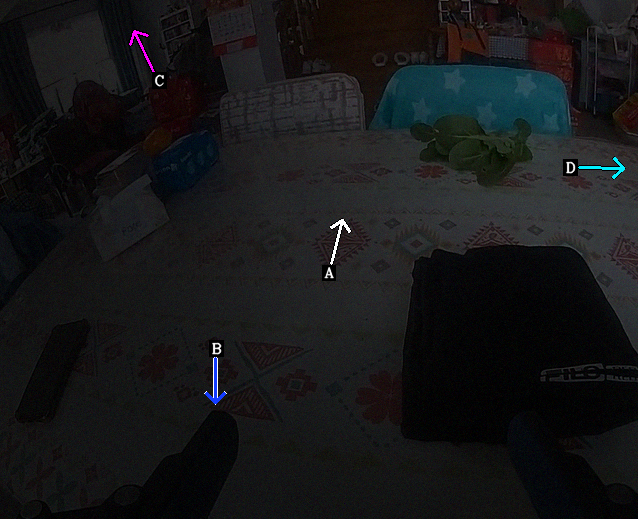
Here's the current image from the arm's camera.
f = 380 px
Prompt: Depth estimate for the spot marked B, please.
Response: roughly 12.5 inches

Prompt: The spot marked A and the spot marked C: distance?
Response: roughly 273.0 inches

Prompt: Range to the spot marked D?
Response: roughly 20.8 inches

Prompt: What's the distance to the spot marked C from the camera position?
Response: roughly 202.5 inches

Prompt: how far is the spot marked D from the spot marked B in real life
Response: roughly 29.8 inches

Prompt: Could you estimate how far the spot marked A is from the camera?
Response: roughly 20.3 inches

